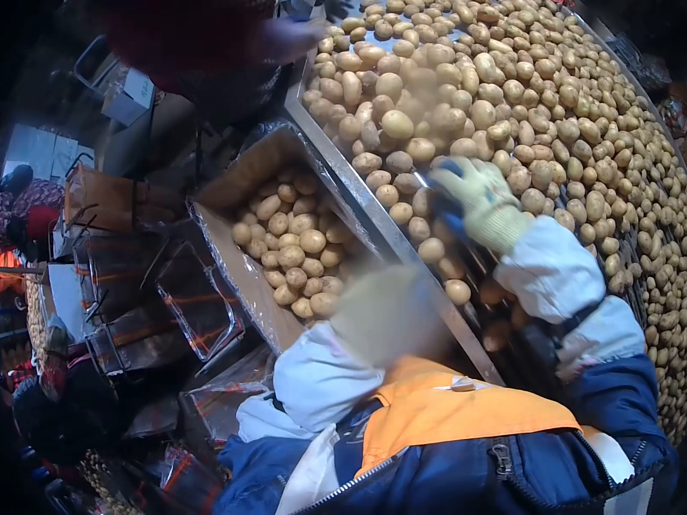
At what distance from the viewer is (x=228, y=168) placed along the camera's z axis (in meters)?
0.451

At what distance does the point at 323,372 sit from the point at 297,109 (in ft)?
1.393

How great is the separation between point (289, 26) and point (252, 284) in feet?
1.615

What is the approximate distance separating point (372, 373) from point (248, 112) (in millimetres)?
785

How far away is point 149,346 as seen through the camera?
0.837m

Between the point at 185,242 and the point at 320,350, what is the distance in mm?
534

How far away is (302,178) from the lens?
556 mm

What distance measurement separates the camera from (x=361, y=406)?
321 millimetres

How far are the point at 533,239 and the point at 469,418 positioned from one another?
8.16 inches

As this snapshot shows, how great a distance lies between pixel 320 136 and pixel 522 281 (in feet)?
1.232

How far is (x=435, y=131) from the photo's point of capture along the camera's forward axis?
0.389 meters

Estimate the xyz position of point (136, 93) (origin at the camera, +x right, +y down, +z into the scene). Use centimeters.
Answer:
(-140.4, -104.5, 106.2)

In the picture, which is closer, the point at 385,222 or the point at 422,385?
the point at 422,385

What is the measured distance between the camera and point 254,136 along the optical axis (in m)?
0.436

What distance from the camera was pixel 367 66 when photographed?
16.17 inches

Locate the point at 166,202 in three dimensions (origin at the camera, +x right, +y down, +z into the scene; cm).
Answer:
(-59.0, -17.7, 71.7)

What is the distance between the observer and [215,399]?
2.387 feet

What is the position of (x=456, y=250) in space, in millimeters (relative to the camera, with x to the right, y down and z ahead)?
(189, -12, 414)

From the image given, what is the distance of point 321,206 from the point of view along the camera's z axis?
567 mm
